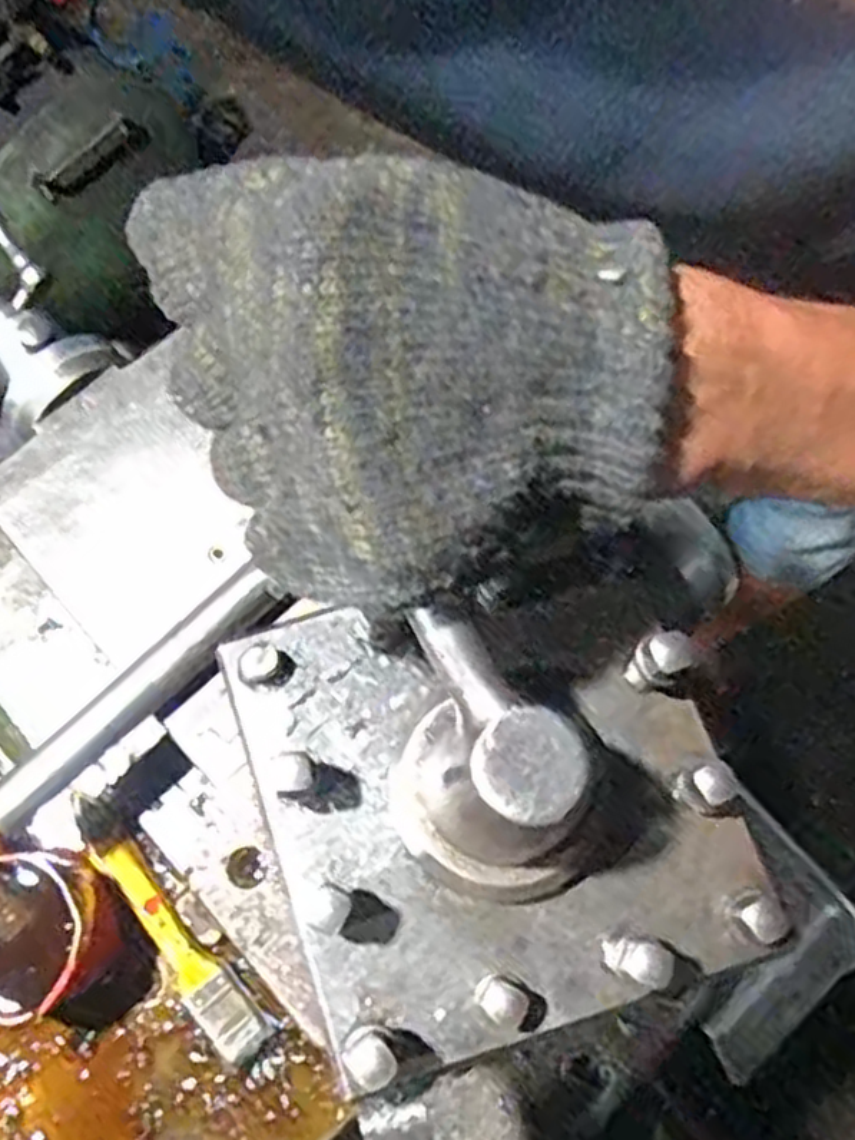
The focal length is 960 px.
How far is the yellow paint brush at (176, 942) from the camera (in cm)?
42.3
